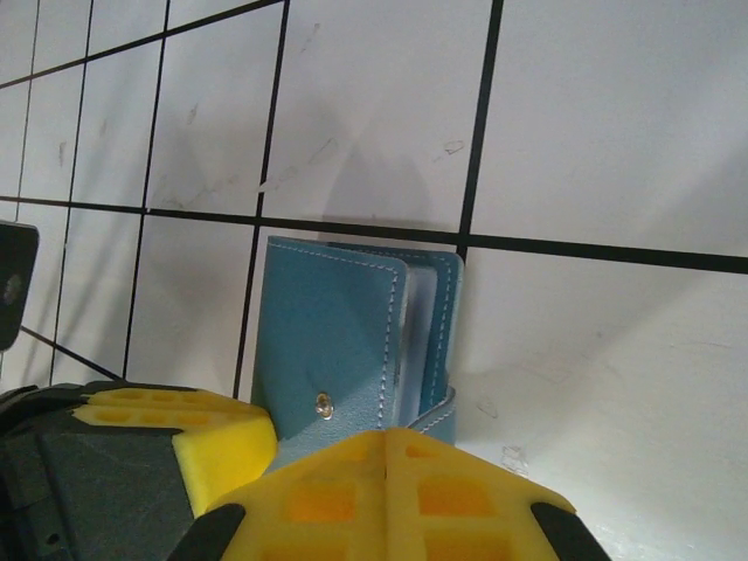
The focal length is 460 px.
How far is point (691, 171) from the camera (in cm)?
11.3
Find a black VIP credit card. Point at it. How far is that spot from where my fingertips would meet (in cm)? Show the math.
Where the fingertips would meet: at (383, 455), depth ≈ 9.3 cm
Black VIP credit card: at (19, 240), depth ≈ 14.8 cm
Forward = object depth - fingertip depth = 14.8 - 9.3 = 5.5 cm
Right of the fingertips ≈ -11.7 cm
Down from the fingertips ≈ -4.9 cm
Total distance = √(forward² + right² + down²) = √(5.5² + (-11.7)² + (-4.9)²) = 13.8 cm
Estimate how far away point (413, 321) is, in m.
0.14
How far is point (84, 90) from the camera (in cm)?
31.3
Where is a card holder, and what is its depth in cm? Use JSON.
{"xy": [339, 318], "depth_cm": 15.0}
